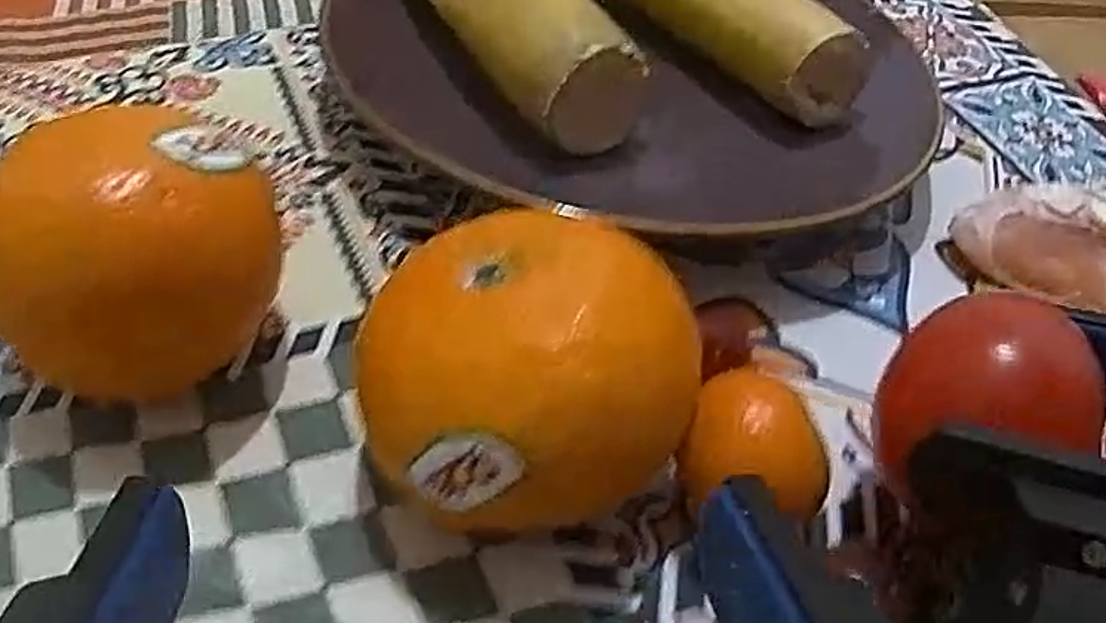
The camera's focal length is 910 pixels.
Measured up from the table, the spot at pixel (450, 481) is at 3 centimetres.
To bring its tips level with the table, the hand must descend 4 centimetres.
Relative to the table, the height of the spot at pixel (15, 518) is 0 centimetres.
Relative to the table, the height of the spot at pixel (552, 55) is 4 centimetres.
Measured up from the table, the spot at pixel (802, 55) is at 4 centimetres.
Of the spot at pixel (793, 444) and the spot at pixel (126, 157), the spot at pixel (126, 157) is higher.
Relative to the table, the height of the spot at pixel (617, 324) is 5 centimetres.
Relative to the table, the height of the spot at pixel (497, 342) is 5 centimetres.
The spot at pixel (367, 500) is 0 centimetres above the table.
